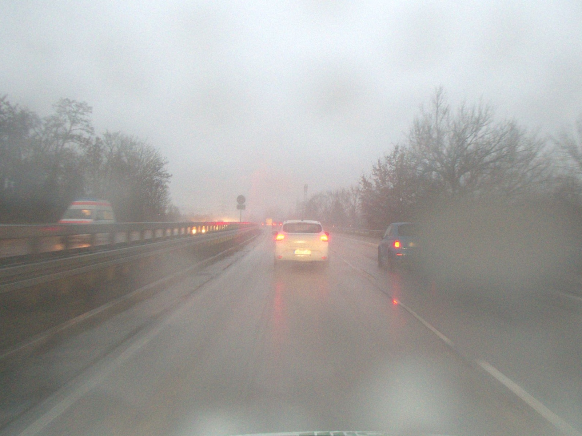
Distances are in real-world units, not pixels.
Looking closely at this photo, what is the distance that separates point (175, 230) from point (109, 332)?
12.6m

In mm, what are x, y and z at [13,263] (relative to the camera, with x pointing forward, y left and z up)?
(9261, 4276, -668)

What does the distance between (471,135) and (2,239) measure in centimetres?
4268

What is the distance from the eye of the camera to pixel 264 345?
23.3 ft

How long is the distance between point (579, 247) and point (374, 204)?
1818 cm

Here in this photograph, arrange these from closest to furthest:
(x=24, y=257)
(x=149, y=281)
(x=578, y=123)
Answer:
1. (x=24, y=257)
2. (x=149, y=281)
3. (x=578, y=123)

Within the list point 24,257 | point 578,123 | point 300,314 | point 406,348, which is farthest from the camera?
point 578,123

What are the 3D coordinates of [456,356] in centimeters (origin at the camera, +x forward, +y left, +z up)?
(667, -190, -152)

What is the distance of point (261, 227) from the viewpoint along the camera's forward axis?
55.7 feet

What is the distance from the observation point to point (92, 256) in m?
12.0

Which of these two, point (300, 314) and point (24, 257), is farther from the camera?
point (300, 314)

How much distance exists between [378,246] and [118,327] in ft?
36.0

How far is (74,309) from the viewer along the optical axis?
921cm

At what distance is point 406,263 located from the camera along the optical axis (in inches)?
702

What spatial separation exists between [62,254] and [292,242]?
7.42 meters

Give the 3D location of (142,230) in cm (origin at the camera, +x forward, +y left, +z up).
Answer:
(1568, 393, -32)

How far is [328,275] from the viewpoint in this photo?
55.8 feet

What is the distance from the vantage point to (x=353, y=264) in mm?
16904

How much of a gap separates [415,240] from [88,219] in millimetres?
22374

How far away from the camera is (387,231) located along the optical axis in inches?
707

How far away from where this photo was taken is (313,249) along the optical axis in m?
17.1

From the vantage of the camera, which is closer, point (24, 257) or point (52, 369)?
point (52, 369)
